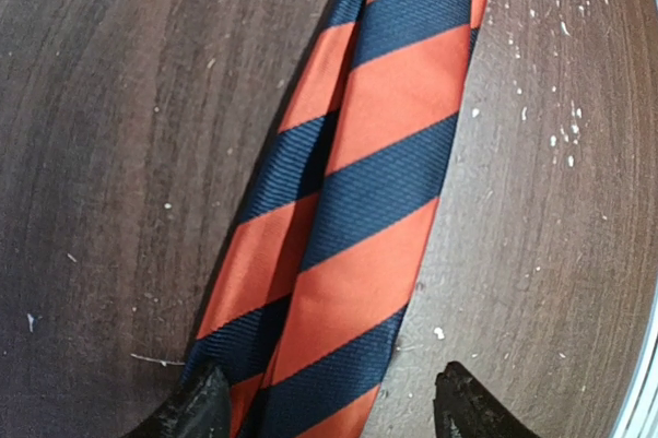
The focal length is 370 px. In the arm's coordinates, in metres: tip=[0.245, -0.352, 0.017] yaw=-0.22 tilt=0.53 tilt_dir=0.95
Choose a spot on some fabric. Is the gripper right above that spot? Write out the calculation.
Fabric: pixel (313, 289)
Where the gripper would land: (332, 383)
Gap right in the picture ≈ -0.005 m
Gap up in the picture ≈ 0.029 m
Picture right, in the arm's axes = (cos(yaw), sin(yaw)) = (cos(-0.22), sin(-0.22)) = (0.976, -0.218)
Picture up, in the arm's axes = (-sin(yaw), cos(yaw)) = (0.218, 0.976)
Move = gap right · picture right + gap up · picture up = -0.005 · (0.976, -0.218) + 0.029 · (0.218, 0.976) = (0.001, 0.029) m
Target = tip + move = (0.245, -0.352) + (0.001, 0.029) = (0.246, -0.323) m
Length of the move = √(0.001² + 0.029²) = 0.029 m
Lined up (within 0.02 m)? 0.029 ≥ 0.02, so no
